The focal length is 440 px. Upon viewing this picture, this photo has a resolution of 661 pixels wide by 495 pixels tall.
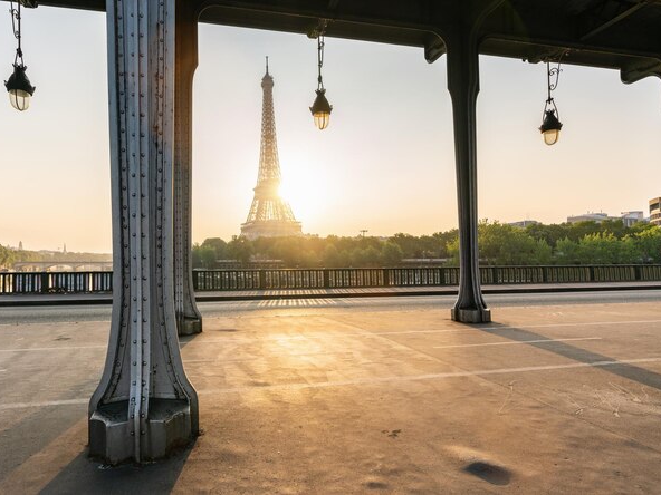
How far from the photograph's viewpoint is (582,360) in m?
6.23

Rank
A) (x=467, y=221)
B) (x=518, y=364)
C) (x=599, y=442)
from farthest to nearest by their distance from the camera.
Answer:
1. (x=467, y=221)
2. (x=518, y=364)
3. (x=599, y=442)

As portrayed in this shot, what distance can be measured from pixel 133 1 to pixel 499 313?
11.4 meters

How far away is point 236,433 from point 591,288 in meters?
22.4

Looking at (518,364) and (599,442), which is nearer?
(599,442)

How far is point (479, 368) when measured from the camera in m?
5.82

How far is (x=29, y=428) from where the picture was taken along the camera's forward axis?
3.89 metres

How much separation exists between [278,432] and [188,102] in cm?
765

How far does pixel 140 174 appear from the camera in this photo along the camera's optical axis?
3437 millimetres

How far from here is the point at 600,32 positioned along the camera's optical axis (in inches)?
439

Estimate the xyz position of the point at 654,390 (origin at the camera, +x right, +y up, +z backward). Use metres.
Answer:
(3.53, -1.56, -4.75)

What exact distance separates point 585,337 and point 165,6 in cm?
848

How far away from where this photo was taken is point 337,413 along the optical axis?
4136 millimetres

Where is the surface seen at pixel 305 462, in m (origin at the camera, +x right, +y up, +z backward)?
(-0.18, -1.53, -3.14)

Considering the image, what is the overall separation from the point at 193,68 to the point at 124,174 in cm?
698

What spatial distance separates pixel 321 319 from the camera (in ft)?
36.6

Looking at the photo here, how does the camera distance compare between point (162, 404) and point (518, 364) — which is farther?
point (518, 364)

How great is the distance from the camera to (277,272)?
22912 mm

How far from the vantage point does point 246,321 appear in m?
10.9

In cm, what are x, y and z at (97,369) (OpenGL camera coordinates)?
(-321, -169, -612)

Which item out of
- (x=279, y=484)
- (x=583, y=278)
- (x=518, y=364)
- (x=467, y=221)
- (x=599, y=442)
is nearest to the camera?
(x=279, y=484)

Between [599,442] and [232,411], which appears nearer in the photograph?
[599,442]

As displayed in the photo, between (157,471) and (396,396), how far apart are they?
8.08 ft
